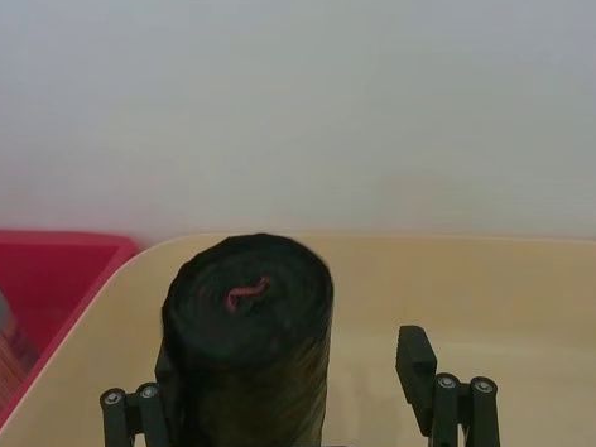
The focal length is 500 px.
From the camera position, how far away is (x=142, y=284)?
300mm

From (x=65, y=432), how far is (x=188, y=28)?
21.0 centimetres

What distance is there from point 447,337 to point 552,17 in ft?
0.594

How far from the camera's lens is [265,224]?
1.058 feet

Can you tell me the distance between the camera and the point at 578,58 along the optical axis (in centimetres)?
21.7

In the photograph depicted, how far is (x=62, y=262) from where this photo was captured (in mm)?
354

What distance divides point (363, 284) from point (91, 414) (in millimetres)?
170

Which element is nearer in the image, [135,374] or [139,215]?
[135,374]

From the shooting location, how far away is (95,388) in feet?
0.838

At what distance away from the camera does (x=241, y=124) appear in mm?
281

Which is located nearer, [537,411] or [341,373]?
[537,411]

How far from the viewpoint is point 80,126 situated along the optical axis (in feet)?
1.028

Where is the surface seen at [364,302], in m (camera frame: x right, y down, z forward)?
(0.041, 0.050, 0.314)

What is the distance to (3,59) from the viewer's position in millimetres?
296

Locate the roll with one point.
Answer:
[251,342]

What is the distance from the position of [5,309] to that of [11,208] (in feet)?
0.417

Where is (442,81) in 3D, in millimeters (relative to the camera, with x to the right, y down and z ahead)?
(68, -67, 238)

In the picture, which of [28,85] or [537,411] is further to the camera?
[28,85]
